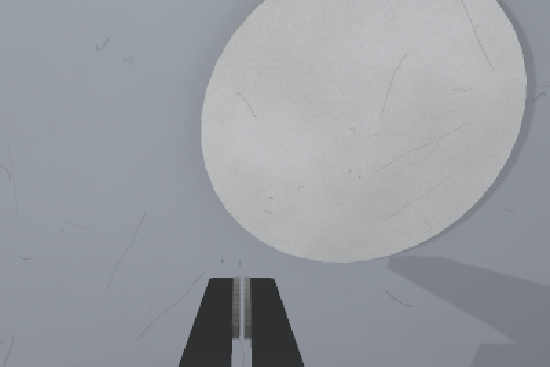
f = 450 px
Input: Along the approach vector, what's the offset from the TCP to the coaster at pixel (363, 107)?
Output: 1.6 in.
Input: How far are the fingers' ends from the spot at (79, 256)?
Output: 3.0 in.
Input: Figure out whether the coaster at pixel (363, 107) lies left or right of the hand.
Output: Right.
